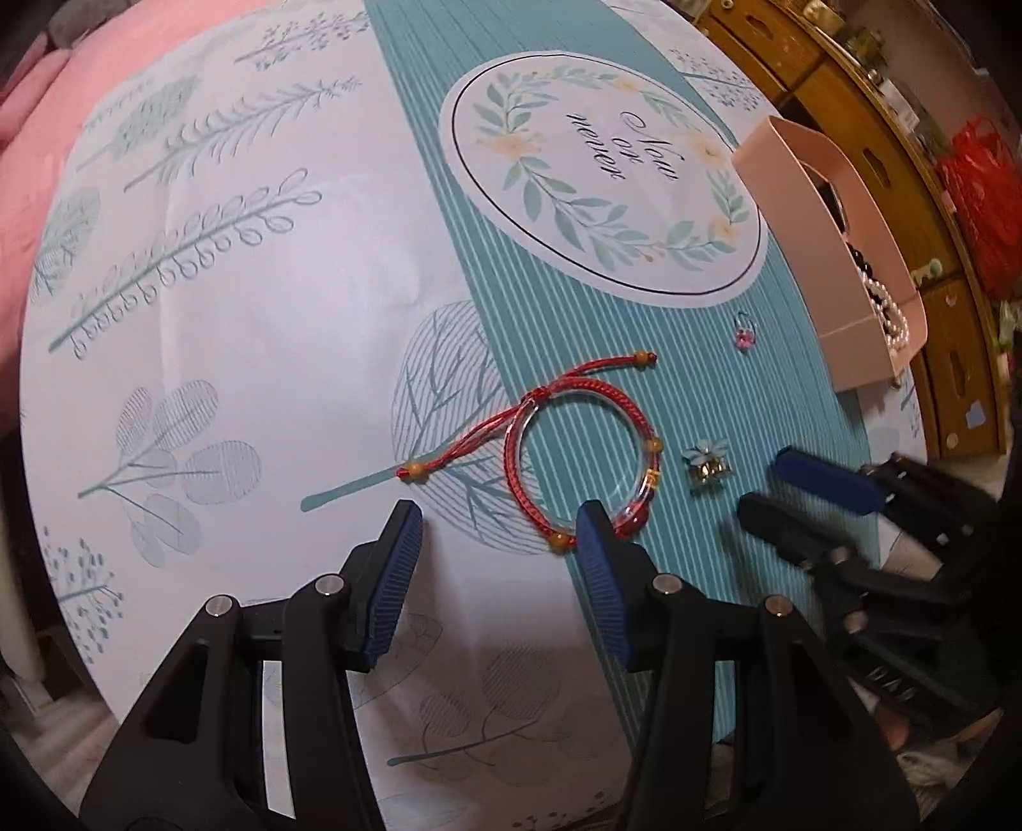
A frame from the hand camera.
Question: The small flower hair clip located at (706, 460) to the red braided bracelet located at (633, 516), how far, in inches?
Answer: 1.7 inches

